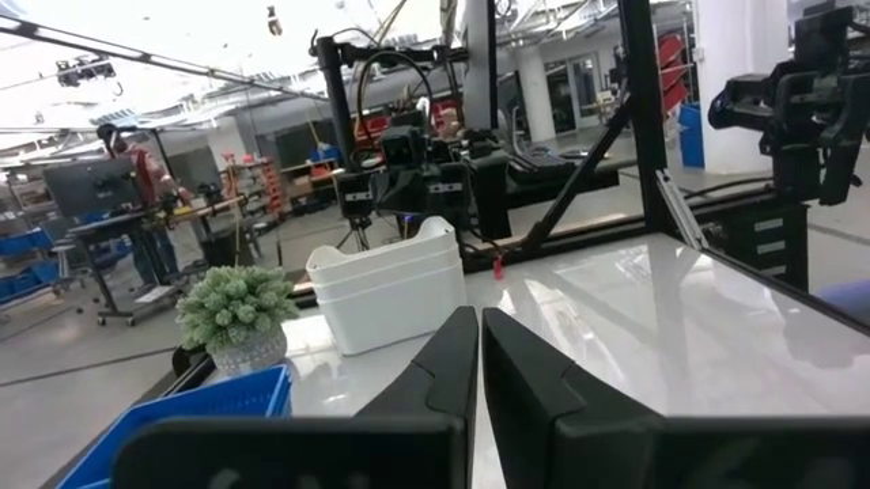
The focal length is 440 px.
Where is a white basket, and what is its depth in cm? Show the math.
Position in the image: (388, 290)
Endpoints: (320, 305), (461, 268)
Span in pixels = sqrt((461 - 320)^2 + (305 - 268)^2) = 146 px
Physical span ≈ 16.1 cm
Depth = focal length * physical span / span in pixels = 440 * 16.1 / 146 = 48.5 cm
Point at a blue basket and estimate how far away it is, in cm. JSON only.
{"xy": [224, 395], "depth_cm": 40.4}
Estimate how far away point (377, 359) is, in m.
0.466
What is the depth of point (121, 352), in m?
2.808
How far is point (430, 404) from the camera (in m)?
0.060
